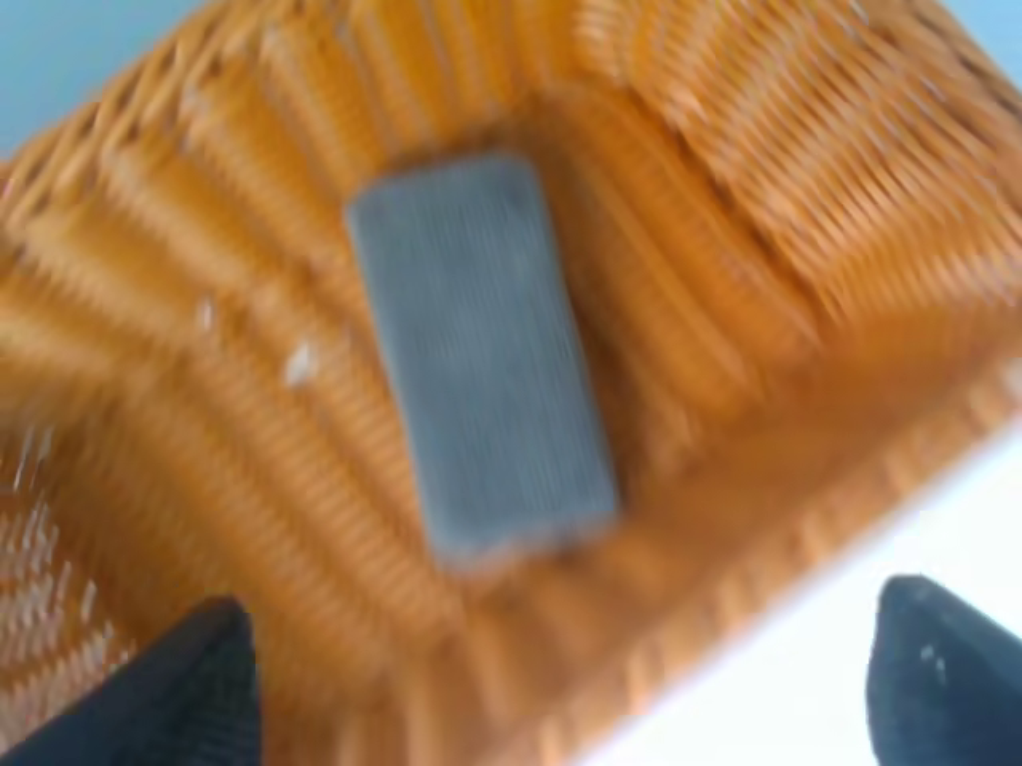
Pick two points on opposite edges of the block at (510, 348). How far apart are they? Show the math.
Actual size ≈ 5.7 cm
Endpoints: (390, 379), (579, 331)
Size in pixels = √((579 − 390)² + (379 − 331)²) = 195 px
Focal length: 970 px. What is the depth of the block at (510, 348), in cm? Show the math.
Distance from the camera = focal length × actual size ÷ size in pixels = 970 × 5.7 ÷ 195 = 28.4 cm
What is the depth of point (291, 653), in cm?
29.4
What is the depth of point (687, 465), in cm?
29.7
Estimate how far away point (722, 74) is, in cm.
27.8
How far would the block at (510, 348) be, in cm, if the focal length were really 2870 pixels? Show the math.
Distance from the camera = focal length × actual size ÷ size in pixels = 2870 × 5.7 ÷ 195 = 83.9 cm
